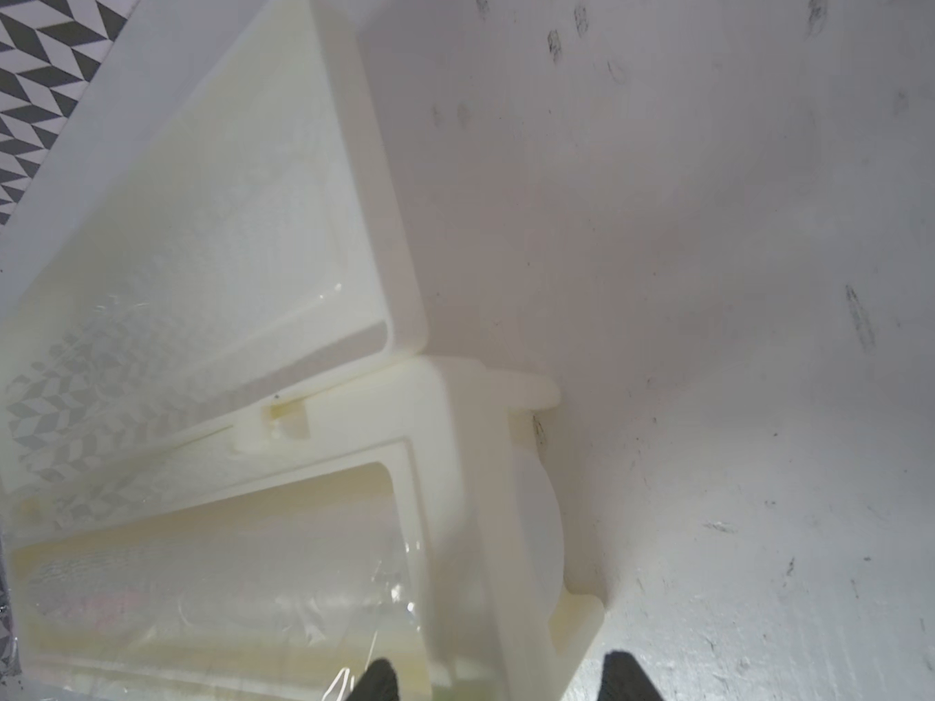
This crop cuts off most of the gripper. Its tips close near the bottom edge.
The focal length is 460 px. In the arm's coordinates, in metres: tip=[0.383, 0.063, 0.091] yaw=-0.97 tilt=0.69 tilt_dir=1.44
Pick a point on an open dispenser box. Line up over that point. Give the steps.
Open dispenser box: at (205, 238)
Going straight down, the gripper lands at: (476, 674)
Gap right in the picture ≈ -0.090 m
Gap up in the picture ≈ 0.097 m
Picture right, in the arm's axes = (cos(yaw), sin(yaw)) = (cos(-0.97), sin(-0.97)) = (0.565, -0.825)
Picture up, in the arm's axes = (-sin(yaw), cos(yaw)) = (0.825, 0.565)
Move = gap right * picture right + gap up * picture up = -0.090 * (0.565, -0.825) + 0.097 * (0.825, 0.565) = (0.029, 0.129) m
Goal = tip + move = (0.383, 0.063) + (0.029, 0.129) = (0.412, 0.192) m
Distance to move = sqrt(0.029^2 + 0.129^2) = 0.132 m
Already lined up (within 0.02 m)? 0.132 >= 0.02, so no
